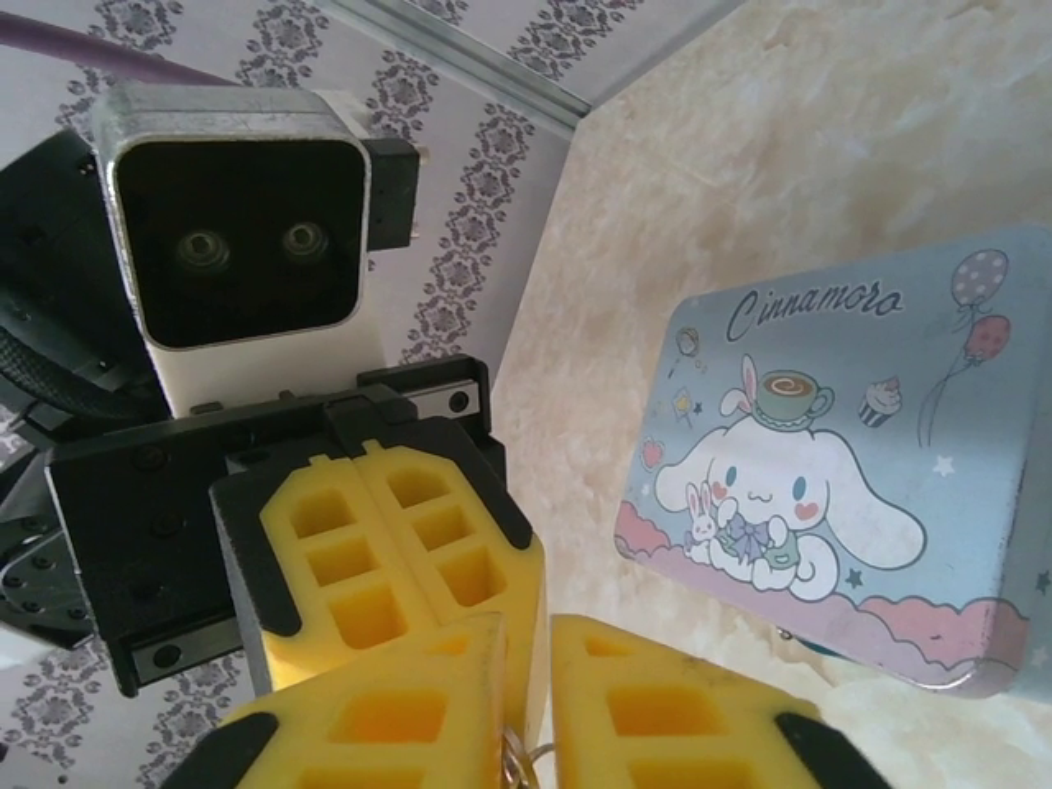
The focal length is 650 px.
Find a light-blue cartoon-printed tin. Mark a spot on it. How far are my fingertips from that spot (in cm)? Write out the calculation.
Where the fingertips would meet: at (530, 645), depth ≈ 9.3 cm
Light-blue cartoon-printed tin: at (842, 472), depth ≈ 20.6 cm
Forward = object depth − fingertip depth = 20.6 − 9.3 = 11.3 cm
Right of the fingertips ≈ 10.1 cm
Down from the fingertips ≈ -1.3 cm
Distance = √(forward² + right² + down²) = √(11.3² + 10.1² + (-1.3)²) = 15.2 cm
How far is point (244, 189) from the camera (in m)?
0.110
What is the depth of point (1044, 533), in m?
0.165
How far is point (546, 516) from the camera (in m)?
0.546
